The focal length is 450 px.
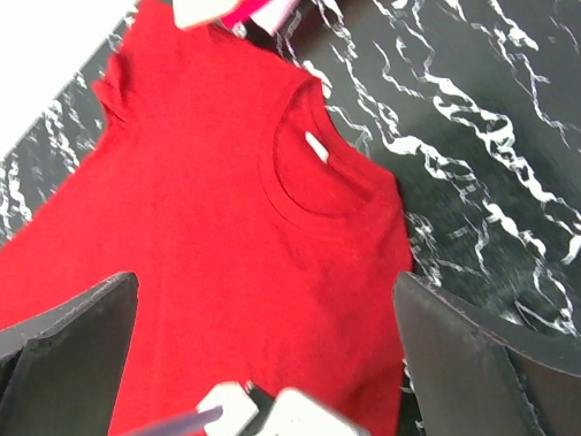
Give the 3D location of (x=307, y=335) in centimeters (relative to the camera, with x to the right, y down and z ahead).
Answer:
(1.6, 11.1, 42.5)

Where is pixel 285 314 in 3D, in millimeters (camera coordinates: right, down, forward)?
(-5, 95, 441)

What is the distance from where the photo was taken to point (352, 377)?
0.394 metres

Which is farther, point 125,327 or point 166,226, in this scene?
point 166,226

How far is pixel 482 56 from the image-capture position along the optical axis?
0.401 metres

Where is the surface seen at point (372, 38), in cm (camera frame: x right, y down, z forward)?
(8.2, -18.1, 45.9)

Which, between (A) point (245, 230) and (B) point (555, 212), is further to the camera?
(A) point (245, 230)

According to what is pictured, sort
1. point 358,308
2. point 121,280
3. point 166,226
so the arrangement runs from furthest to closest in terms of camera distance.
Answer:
point 166,226 > point 358,308 > point 121,280

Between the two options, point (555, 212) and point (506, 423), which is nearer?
point (506, 423)

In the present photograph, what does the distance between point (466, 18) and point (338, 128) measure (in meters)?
0.149

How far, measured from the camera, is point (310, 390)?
413 mm

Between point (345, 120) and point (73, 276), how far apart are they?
437 mm

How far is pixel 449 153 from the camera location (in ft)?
1.307

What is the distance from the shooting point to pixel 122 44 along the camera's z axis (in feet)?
2.191

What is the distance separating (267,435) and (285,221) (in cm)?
29.0

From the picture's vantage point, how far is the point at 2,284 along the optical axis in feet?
2.325

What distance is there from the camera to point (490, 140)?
1.259 feet

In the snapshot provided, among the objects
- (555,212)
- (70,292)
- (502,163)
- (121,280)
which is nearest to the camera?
(121,280)

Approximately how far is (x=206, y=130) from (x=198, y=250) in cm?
14.7

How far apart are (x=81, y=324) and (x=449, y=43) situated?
414 millimetres

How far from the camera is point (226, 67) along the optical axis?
0.549m

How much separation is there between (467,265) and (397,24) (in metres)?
0.244

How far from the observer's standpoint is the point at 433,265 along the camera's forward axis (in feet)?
1.270
